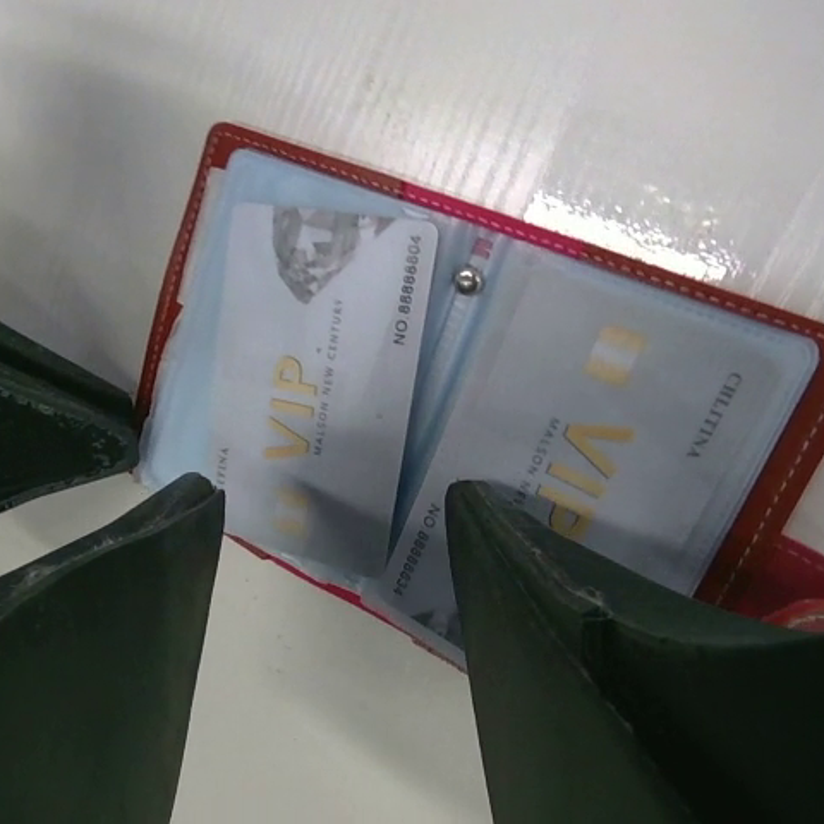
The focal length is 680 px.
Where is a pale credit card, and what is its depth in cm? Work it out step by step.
Location: (323, 287)
Edges: (283, 553), (337, 214)
Apparent span = sqrt((337 - 283)**2 + (553 - 214)**2) = 343 px
True span ~ 8.7 cm
Distance from the camera = focal length * true span / apparent span = 680 * 8.7 / 343 = 17.2 cm
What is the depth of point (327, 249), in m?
0.164
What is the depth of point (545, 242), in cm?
14.6
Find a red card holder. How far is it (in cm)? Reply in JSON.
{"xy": [766, 575], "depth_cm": 13.5}
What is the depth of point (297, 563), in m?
0.176
